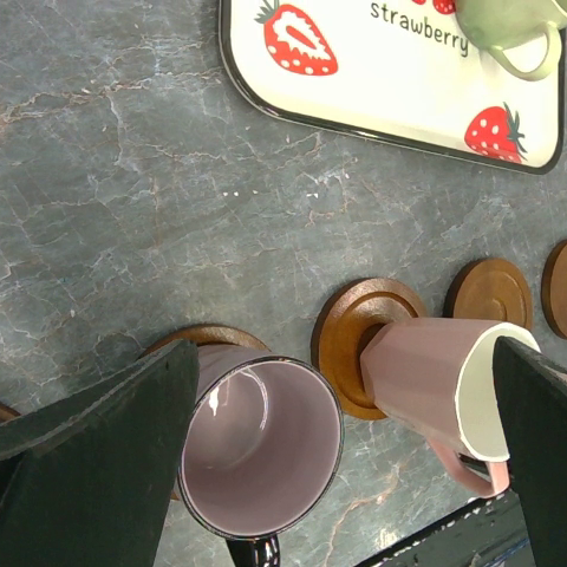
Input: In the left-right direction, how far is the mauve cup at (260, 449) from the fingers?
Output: Looks like 2.1 inches to the left.
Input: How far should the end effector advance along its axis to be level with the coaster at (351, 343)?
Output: 5.0 inches along the approach axis.
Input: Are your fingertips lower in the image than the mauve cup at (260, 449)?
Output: No.
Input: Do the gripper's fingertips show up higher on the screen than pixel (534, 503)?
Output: Yes.
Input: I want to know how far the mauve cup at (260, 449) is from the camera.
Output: Depth: 12.7 inches.
